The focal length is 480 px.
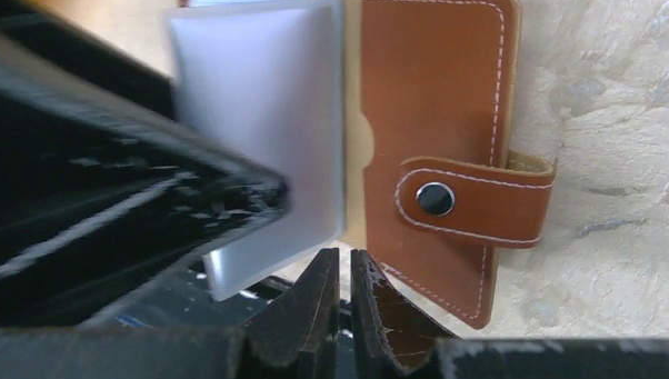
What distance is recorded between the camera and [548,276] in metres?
0.17

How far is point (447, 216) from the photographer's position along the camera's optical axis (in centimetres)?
12.2

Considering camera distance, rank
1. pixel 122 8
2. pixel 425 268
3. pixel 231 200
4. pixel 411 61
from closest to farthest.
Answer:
pixel 231 200 → pixel 411 61 → pixel 425 268 → pixel 122 8

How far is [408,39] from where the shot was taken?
0.470ft

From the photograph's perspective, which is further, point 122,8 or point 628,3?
point 122,8

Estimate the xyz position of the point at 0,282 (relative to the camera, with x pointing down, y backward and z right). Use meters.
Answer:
(0.018, -0.096, -0.066)

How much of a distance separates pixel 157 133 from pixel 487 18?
0.278 ft

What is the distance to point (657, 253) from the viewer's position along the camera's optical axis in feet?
0.48

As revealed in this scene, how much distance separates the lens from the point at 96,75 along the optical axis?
13.4 cm

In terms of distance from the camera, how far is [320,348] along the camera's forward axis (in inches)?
3.07

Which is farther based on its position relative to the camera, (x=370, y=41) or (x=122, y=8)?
(x=122, y=8)

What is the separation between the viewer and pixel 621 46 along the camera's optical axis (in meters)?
0.13

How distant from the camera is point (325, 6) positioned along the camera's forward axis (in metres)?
0.16

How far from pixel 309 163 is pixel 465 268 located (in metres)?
0.07

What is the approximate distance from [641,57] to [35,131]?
5.88 inches

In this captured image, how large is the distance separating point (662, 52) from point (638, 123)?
2.1 cm

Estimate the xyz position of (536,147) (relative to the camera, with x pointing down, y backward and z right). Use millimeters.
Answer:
(-14, -155, 66)

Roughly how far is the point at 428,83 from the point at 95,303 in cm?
10.5

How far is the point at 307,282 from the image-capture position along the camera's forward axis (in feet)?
0.36

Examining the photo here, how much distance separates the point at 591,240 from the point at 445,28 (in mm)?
85

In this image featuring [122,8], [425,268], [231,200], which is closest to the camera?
[231,200]

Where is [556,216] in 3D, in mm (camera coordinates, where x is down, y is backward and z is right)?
(9, -159, 74)
